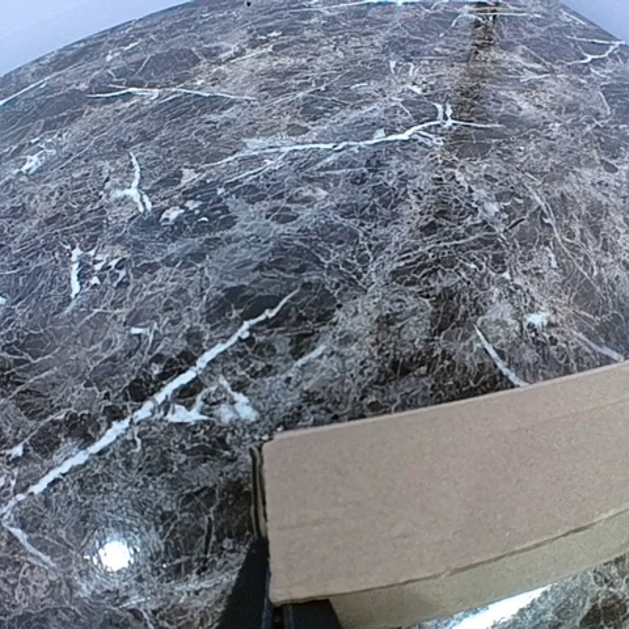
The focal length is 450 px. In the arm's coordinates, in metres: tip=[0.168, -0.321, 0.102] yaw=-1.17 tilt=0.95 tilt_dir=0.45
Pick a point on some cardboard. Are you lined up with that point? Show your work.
Cardboard: at (414, 516)
Going straight down, the gripper lands at: (292, 554)
Error right in the image ~ 0.027 m
Error up in the image ~ 0.006 m
Image right, in the arm's axes = (cos(yaw), sin(yaw)) = (cos(-1.17), sin(-1.17)) = (0.390, -0.921)
Image up, in the arm's axes = (-sin(yaw), cos(yaw)) = (0.921, 0.390)
Move = error right * image right + error up * image up = 0.027 * (0.390, -0.921) + 0.006 * (0.921, 0.390) = (0.016, -0.023) m
Target = tip + move = (0.168, -0.321) + (0.016, -0.023) = (0.184, -0.344) m
Length of the move = sqrt(0.016**2 + (-0.023)**2) = 0.028 m
Lined up (within 0.02 m)? 0.028 >= 0.02, so no
